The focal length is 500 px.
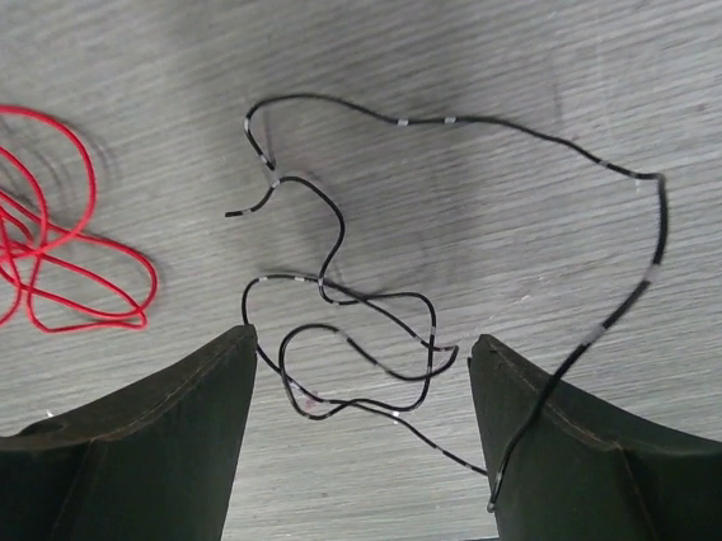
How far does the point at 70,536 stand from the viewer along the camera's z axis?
2.43 inches

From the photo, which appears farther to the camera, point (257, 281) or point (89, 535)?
point (257, 281)

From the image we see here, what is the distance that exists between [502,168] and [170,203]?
0.105 meters

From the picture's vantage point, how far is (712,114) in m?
0.133

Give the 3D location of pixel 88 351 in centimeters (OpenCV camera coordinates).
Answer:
(-11.1, 3.3, 20.2)

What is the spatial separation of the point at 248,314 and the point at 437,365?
2.89 inches

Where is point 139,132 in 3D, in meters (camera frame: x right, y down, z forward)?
(-0.067, -0.042, 0.152)

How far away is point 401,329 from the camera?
0.181 m

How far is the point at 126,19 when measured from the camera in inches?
5.33

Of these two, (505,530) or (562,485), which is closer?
(562,485)

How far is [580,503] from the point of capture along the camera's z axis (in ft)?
0.232

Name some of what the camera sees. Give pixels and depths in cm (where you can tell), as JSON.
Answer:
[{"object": "black cable", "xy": [332, 286]}, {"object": "red cable", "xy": [32, 249]}, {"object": "tabletop", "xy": [534, 80], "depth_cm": 13.3}]

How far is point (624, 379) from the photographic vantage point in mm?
182

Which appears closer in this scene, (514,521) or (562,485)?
(562,485)

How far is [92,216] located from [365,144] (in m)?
0.096

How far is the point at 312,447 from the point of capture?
220 millimetres

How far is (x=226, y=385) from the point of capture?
0.119 meters

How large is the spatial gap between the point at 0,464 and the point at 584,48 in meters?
0.144
